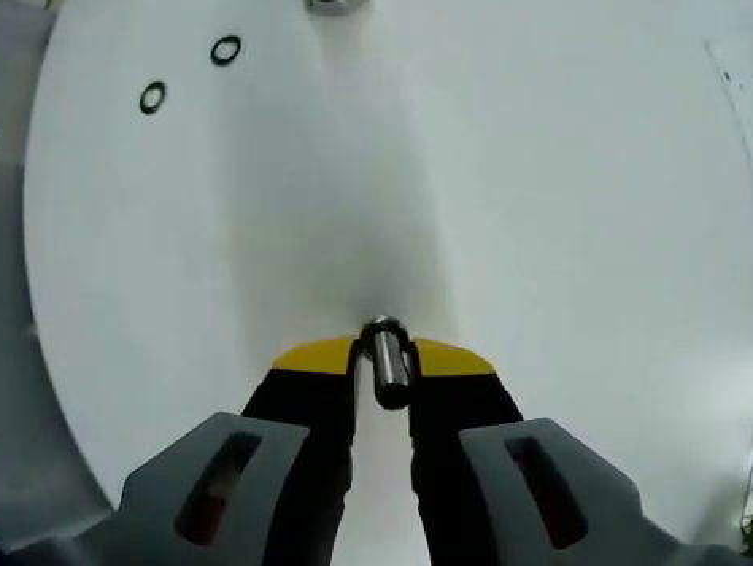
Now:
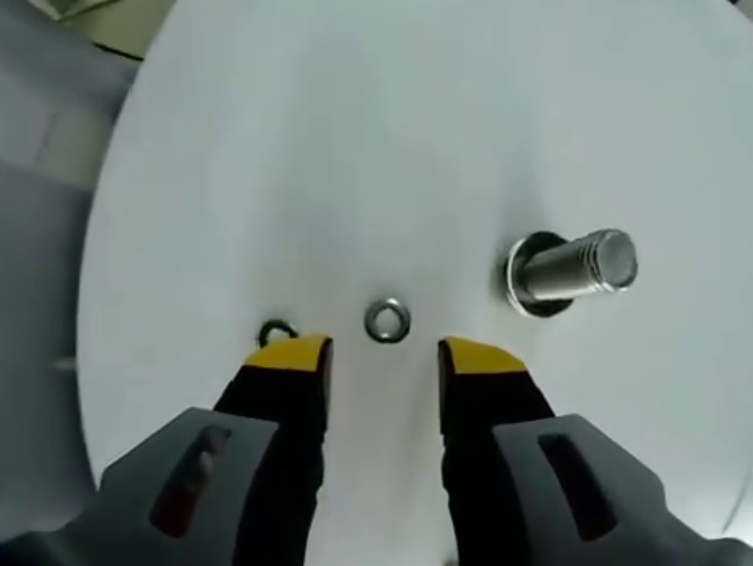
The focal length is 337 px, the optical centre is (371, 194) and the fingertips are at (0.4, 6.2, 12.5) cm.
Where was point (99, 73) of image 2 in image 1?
[32, 22]
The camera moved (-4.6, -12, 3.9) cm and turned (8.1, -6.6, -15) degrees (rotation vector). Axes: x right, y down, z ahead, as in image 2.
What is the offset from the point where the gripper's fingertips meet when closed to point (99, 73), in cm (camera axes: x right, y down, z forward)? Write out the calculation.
Match in image 1: (32, 22)
Lens distortion: too large to triangulate
Estimated depth ≈ 16.9 cm
Right of the camera ≈ -19.3 cm
Down from the camera ≈ -8.6 cm
Offset = (right, down, depth) − fingertips = (-19.3, -8.6, 16.9) − (0.4, 6.2, 12.5) = (-19.7, -14.8, 4.4) cm
If I closed now, would that point be between the fingertips? no
